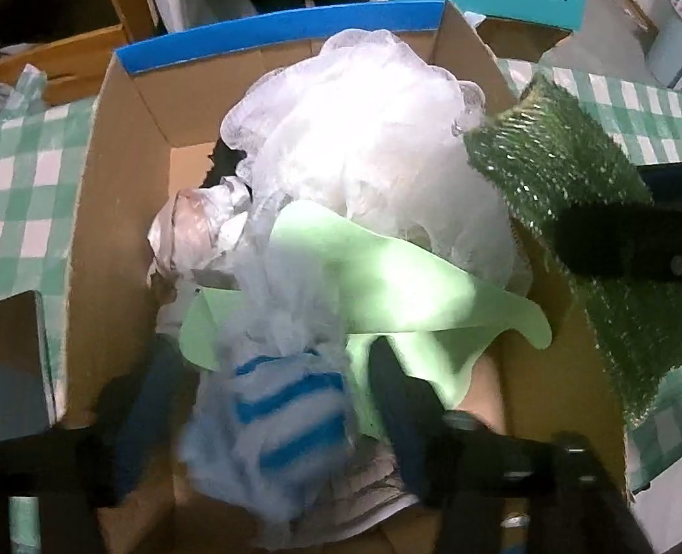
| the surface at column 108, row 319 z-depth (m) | 0.171 |
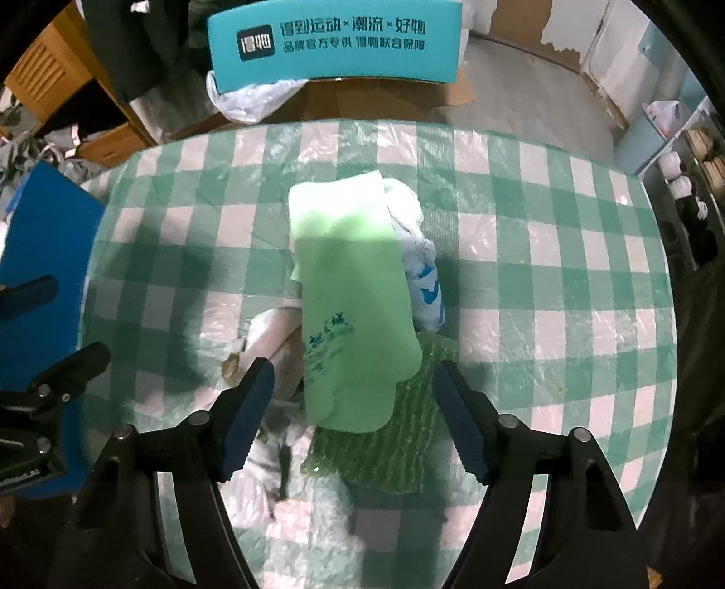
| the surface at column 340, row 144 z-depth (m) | 0.191 |
